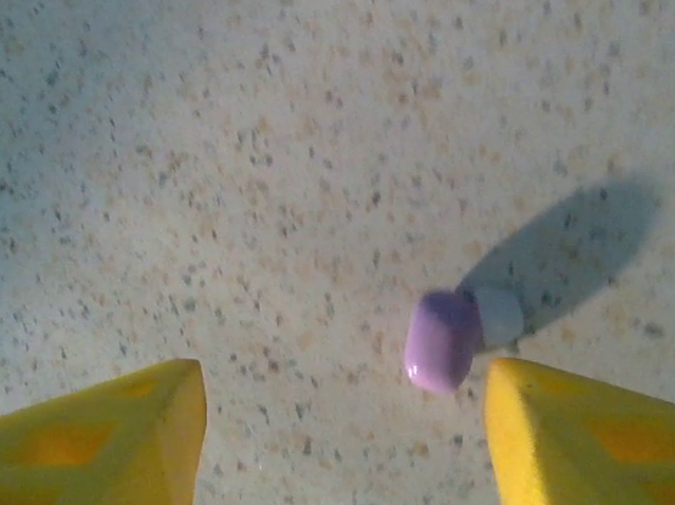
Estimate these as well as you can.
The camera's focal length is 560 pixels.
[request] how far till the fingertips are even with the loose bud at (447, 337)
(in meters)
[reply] Approx. 0.026 m.
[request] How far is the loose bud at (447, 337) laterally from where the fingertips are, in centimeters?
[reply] It comes to 2.3 cm to the right.
